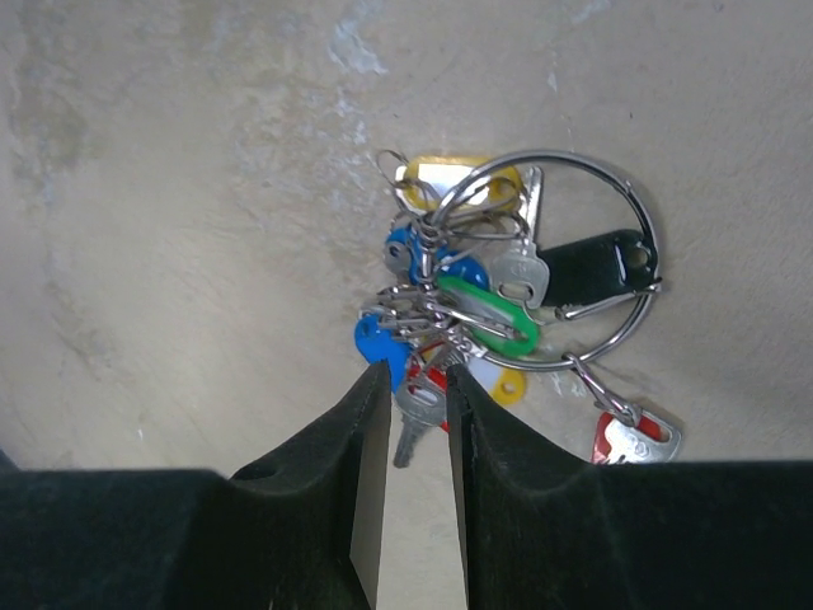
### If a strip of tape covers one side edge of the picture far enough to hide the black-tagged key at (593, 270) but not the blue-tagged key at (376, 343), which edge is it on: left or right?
Right

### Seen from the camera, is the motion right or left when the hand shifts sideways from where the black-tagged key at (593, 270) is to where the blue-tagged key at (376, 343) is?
Left

